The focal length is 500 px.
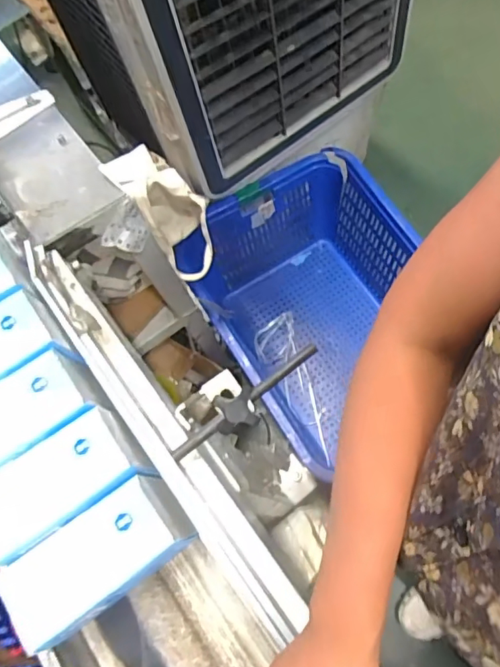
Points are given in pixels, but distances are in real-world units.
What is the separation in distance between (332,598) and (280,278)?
127.5 cm

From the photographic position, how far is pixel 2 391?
492 mm

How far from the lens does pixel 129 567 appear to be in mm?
425

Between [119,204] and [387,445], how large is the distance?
46.3cm

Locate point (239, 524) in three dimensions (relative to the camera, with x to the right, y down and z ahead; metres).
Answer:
(0.002, 0.182, 0.512)

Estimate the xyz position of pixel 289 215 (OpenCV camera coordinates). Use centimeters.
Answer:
(13.4, -33.7, 139.2)

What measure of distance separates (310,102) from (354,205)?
0.299 meters

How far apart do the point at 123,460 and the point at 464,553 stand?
283mm

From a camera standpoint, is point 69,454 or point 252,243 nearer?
point 69,454

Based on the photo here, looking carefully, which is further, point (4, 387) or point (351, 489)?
point (4, 387)

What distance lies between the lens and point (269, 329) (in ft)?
4.915

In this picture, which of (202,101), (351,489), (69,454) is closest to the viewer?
(351,489)

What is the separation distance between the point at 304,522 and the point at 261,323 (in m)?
0.597

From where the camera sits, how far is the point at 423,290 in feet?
0.984

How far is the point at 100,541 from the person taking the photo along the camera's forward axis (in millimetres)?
440

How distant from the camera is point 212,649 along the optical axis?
47.8 cm

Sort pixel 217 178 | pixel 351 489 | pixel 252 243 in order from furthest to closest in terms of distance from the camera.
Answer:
pixel 252 243, pixel 217 178, pixel 351 489

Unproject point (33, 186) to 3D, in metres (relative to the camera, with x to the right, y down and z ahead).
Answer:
(-0.245, -0.183, 0.662)

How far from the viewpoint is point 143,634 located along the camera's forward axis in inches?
19.53

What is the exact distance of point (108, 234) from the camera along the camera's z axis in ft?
2.241

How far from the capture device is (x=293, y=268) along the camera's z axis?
5.142 ft

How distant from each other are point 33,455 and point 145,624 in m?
0.183
